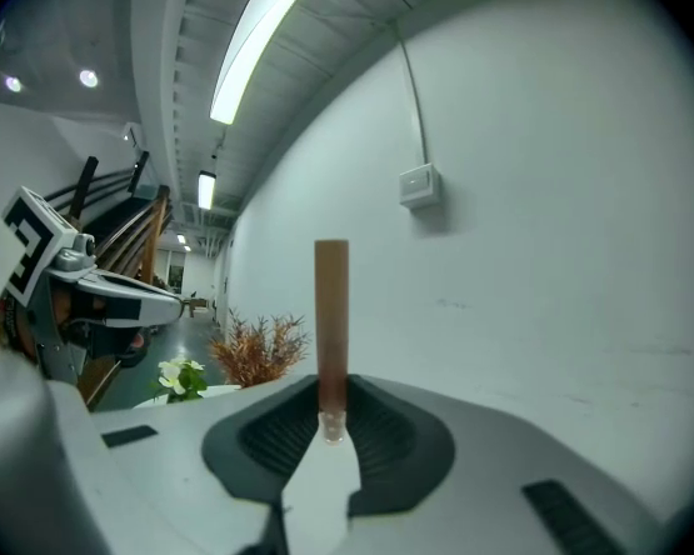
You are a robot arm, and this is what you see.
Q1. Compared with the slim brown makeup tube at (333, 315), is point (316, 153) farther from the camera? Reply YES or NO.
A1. YES

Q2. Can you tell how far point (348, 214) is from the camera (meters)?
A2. I'd estimate 0.638 meters.

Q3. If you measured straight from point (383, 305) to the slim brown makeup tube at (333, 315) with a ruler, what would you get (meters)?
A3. The distance is about 0.412 meters.

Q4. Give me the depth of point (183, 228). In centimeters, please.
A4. Around 309.9 centimeters.

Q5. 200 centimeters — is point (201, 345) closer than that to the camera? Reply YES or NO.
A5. NO

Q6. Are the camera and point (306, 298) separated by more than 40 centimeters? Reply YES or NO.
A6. YES

